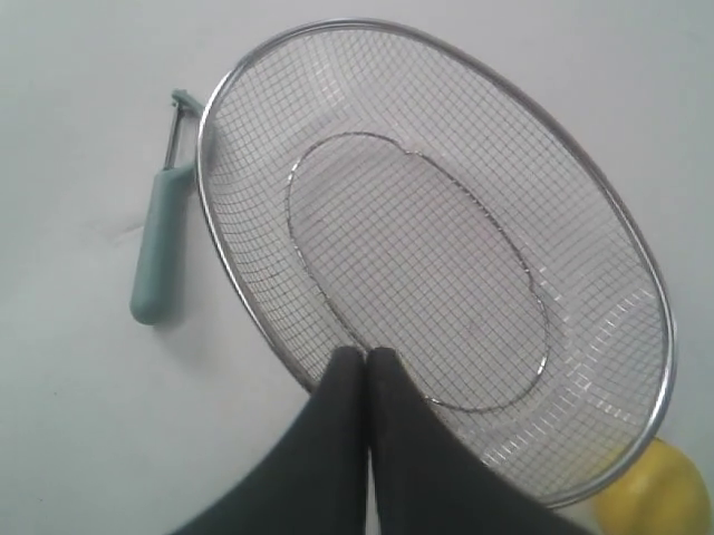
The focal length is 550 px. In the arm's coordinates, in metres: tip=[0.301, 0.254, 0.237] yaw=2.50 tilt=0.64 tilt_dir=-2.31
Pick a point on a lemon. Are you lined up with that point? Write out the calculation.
Lemon: pixel (661, 496)
Spot straight below the gripper: (323, 401)
Gap right in the picture ~ 0.172 m
Gap up in the picture ~ -0.044 m
Picture right, in the arm's axes = (cos(yaw), sin(yaw)) = (cos(2.50), sin(2.50)) = (-0.801, 0.598)
Picture up, in the arm's axes = (-sin(yaw), cos(yaw)) = (-0.598, -0.801)
Move = gap right * picture right + gap up * picture up = 0.172 * (-0.801, 0.598) + (-0.044) * (-0.598, -0.801) = (-0.111, 0.138) m
Goal = tip + move = (0.301, 0.254) + (-0.111, 0.138) = (0.190, 0.392) m
Distance to move = sqrt((-0.111)**2 + 0.138**2) = 0.177 m
Lined up (within 0.02 m)? 0.177 >= 0.02, so no
